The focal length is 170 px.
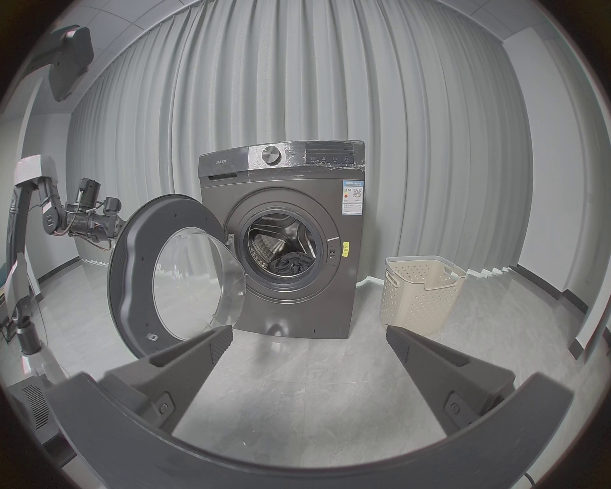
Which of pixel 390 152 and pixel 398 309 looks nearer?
pixel 398 309

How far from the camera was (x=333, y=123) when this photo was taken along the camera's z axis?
0.845 m

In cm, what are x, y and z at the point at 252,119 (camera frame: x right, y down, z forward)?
(-34.6, -81.4, 89.5)

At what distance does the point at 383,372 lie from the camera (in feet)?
1.758

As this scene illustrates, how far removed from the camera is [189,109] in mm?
837

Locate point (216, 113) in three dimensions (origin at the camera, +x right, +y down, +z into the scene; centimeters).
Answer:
(-60.2, -87.7, 84.4)

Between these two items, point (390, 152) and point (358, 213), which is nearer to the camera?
point (358, 213)

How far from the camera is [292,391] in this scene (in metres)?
0.490

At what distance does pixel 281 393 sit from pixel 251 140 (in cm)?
134.0

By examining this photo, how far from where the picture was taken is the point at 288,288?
2.123 feet

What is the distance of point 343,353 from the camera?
0.651 meters

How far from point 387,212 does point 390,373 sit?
3.112 ft

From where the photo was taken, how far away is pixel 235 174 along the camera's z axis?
516mm

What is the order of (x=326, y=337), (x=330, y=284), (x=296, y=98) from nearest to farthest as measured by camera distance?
(x=330, y=284) → (x=326, y=337) → (x=296, y=98)

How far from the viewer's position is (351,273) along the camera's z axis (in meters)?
0.593

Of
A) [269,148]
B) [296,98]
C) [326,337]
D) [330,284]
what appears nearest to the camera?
[269,148]

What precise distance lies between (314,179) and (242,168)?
24.1cm

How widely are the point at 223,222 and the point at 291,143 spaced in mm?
372

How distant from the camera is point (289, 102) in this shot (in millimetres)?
853

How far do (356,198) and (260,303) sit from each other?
570mm

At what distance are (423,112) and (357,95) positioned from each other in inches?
18.21

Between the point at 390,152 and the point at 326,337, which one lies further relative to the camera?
the point at 390,152

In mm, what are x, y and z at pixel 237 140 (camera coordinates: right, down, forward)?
(-444, -674, 927)
